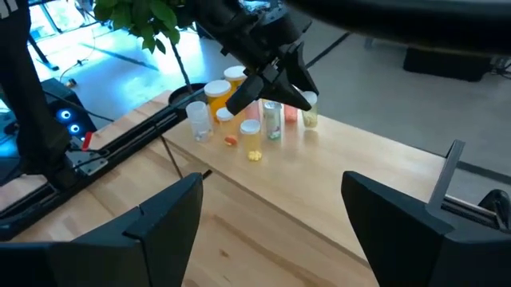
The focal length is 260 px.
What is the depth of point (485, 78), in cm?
215.0
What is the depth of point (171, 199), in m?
0.079
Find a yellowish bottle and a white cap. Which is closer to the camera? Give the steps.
Yellowish bottle: pixel (251, 126), depth ≈ 35.2 cm
White cap: pixel (217, 88), depth ≈ 43.1 cm
Depths: 35.2 < 43.1
Closer: yellowish bottle
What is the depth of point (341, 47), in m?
2.911
